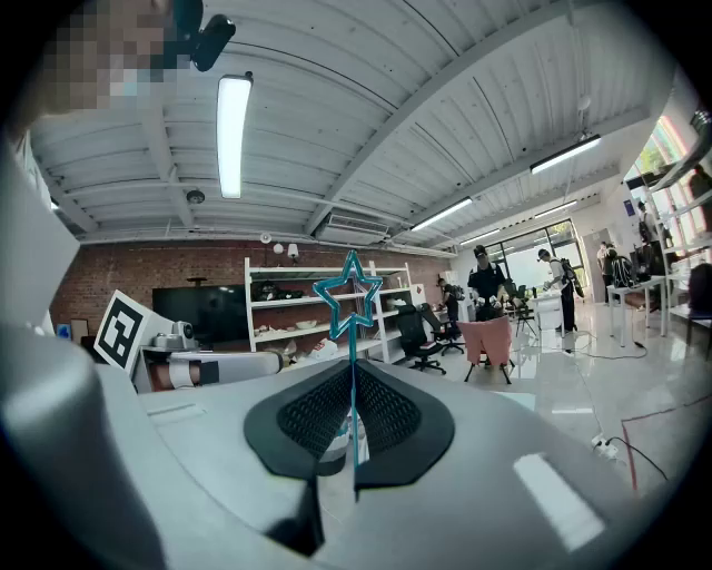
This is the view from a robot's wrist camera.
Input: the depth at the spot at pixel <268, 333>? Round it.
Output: It's roughly 191 centimetres from the lens.
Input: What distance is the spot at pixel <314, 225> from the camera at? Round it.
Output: That's 278 centimetres.
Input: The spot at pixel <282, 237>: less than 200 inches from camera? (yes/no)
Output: Yes.
